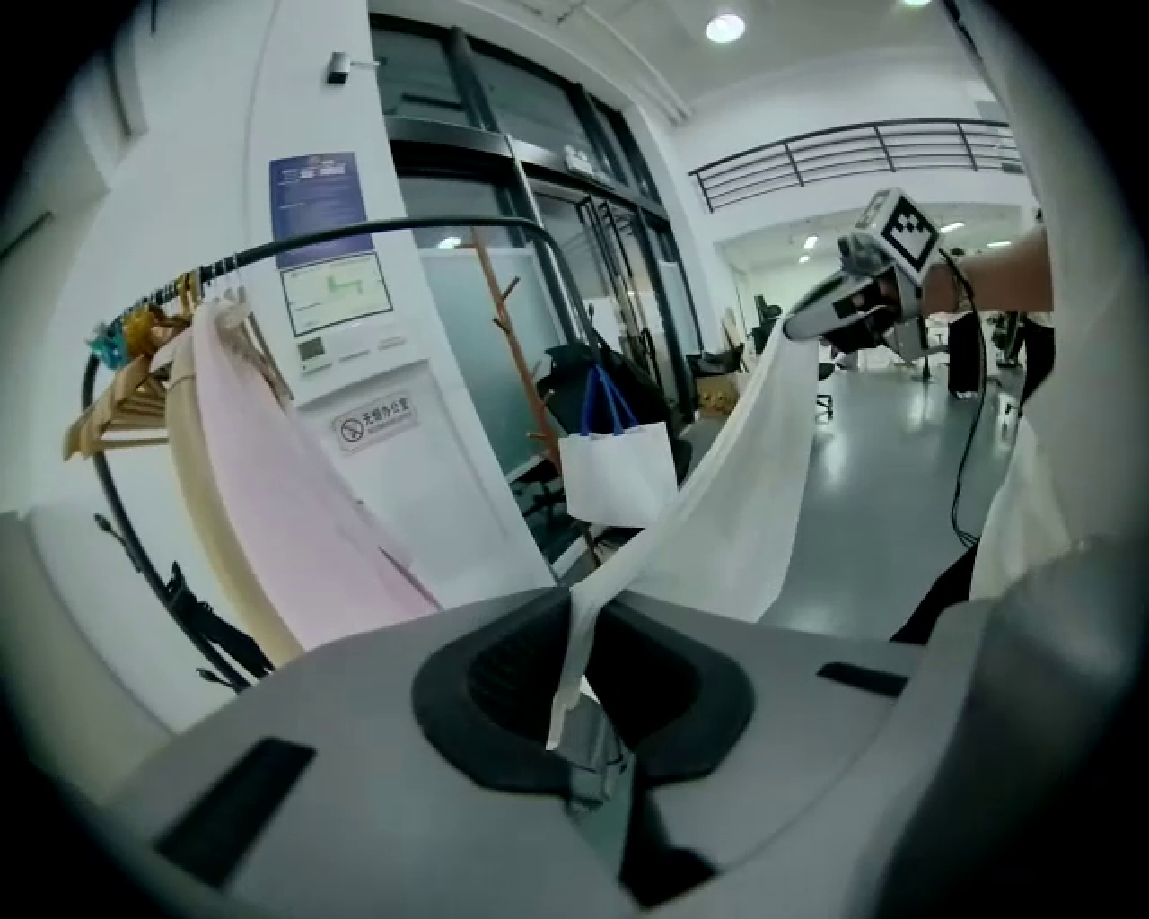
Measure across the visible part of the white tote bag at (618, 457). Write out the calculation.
True size ≈ 38.3 cm
Opposite edges: (618, 392), (618, 525)
Size in the image = 525 − 392 = 133 px
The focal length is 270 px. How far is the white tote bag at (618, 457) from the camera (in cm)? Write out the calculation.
Depth = focal length × true size / size in the image = 270 × 38.3 / 133 = 77.8 cm
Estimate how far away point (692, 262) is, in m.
3.00
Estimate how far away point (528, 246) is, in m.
1.45
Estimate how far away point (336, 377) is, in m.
0.58
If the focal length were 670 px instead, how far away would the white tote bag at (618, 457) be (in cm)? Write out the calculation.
Depth = focal length × true size / size in the image = 670 × 38.3 / 133 = 192.9 cm
